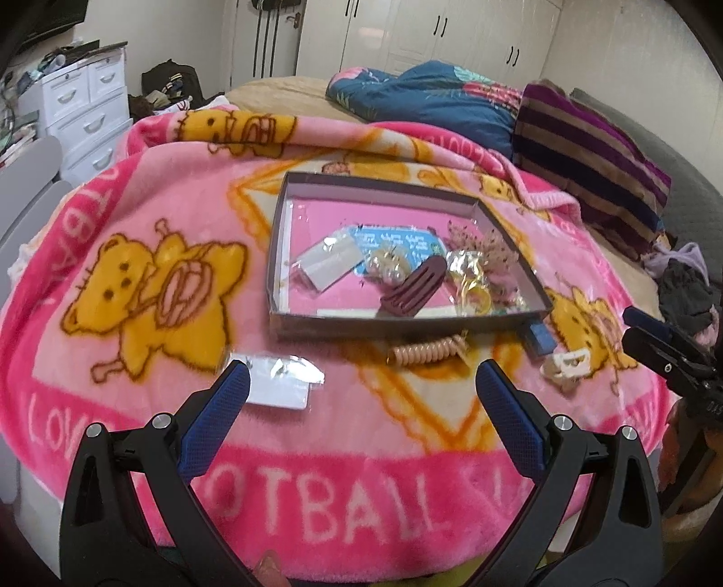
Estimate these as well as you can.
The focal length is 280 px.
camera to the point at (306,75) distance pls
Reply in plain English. Maybe 1.959 meters.
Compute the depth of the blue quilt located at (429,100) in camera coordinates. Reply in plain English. 0.574 meters from the camera.
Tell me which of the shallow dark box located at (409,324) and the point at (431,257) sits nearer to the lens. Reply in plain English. The shallow dark box located at (409,324) is closest.
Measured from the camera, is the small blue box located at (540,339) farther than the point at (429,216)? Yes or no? No.
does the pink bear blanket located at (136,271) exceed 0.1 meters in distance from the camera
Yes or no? Yes.
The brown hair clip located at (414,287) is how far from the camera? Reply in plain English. I'd say 0.277 meters.
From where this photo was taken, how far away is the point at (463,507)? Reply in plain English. 0.148 meters.
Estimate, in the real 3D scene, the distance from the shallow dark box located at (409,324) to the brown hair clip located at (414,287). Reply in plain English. Looks like 0.065 meters.
